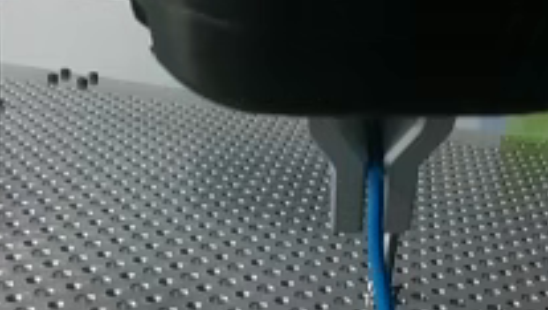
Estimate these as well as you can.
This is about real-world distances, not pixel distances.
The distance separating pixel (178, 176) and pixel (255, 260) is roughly 14.3 cm.
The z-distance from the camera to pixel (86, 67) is 130.4 cm.
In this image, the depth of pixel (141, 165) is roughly 58.0 cm.
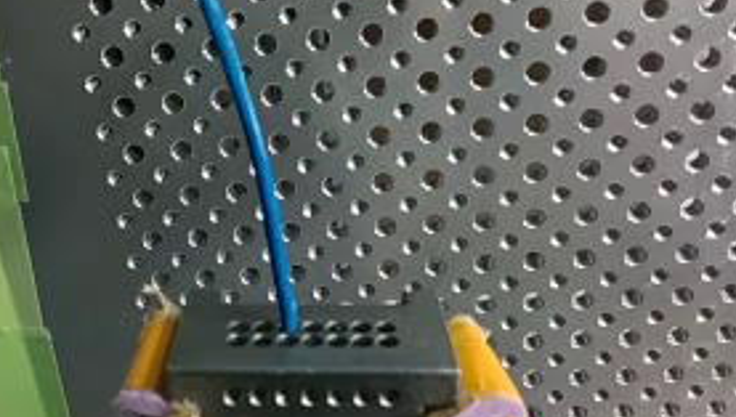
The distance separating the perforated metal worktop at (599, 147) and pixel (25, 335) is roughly 26.3 cm.
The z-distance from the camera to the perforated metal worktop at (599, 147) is 31.7 cm.
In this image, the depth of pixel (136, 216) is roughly 33.1 cm.
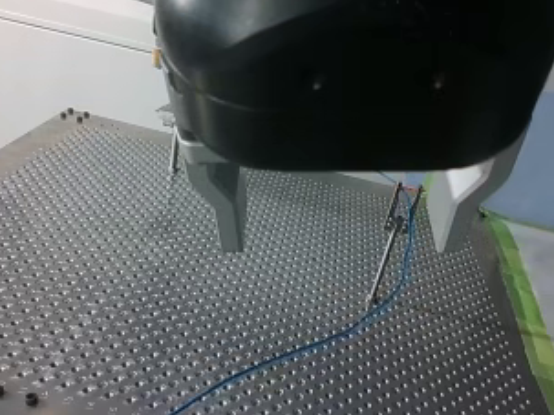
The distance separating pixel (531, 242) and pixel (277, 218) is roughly 46.8 cm.
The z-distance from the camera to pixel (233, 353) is 57.7 cm.
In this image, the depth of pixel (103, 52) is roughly 148.4 cm.
